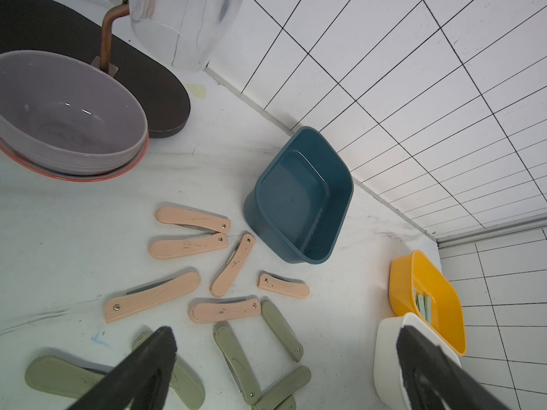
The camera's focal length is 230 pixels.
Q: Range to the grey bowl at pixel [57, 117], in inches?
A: 9.6
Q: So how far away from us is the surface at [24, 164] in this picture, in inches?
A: 8.0
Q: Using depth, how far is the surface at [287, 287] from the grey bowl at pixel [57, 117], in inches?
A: 13.6
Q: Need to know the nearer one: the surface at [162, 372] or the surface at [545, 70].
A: surface at [162, 372]
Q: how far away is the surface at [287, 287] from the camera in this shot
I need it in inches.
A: 14.5
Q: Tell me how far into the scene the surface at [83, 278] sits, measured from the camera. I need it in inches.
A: 9.6
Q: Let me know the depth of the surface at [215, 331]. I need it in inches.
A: 11.4
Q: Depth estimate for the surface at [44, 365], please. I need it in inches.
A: 8.0
